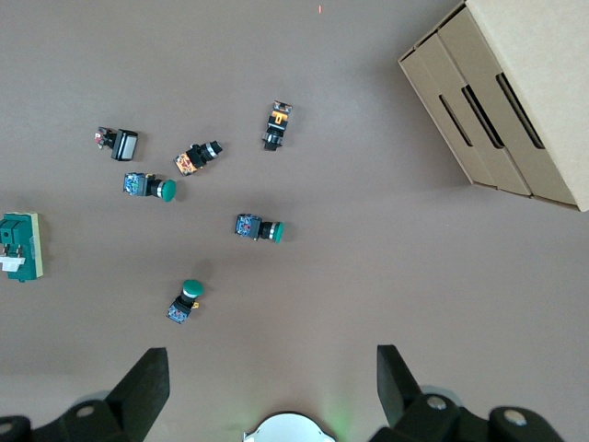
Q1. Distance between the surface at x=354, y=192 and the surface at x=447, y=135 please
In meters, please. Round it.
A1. Around 0.18m.

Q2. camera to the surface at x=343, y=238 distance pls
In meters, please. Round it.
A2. Around 0.64m.

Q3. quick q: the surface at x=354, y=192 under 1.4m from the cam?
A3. Yep.

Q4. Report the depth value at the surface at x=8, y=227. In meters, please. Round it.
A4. Around 0.60m.

